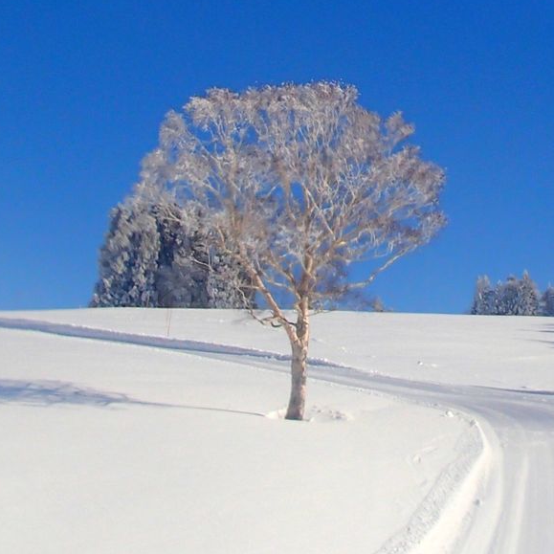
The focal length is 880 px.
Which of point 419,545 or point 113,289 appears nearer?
point 419,545

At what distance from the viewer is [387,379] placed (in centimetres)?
3296

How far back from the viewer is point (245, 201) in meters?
19.7

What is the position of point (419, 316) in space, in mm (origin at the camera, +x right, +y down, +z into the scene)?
(10565, 2813, 67795)

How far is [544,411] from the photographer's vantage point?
23964mm

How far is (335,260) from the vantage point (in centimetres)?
2060

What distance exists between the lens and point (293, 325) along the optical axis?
21.0 m

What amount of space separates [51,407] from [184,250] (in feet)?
23.2

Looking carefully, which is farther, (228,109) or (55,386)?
(55,386)

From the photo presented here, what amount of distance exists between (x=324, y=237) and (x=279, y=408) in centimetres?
482

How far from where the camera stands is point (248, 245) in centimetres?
1964

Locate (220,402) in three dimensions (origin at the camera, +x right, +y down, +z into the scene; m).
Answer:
(-1.43, 3.09, 22.32)

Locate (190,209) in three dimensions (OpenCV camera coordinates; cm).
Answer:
(-193, -151, 1954)

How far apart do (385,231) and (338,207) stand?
126 cm

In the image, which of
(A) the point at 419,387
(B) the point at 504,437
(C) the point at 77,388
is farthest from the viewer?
(A) the point at 419,387

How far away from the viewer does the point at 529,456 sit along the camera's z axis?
16.0 metres

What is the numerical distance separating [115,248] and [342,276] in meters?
53.2

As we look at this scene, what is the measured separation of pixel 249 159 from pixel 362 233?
3.21 metres

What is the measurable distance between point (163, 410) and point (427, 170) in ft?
26.6

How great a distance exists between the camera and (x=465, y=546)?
9.52 meters

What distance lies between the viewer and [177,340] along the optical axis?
143 ft

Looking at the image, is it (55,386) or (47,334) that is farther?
(47,334)

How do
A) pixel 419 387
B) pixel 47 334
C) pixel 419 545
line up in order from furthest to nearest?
pixel 47 334
pixel 419 387
pixel 419 545
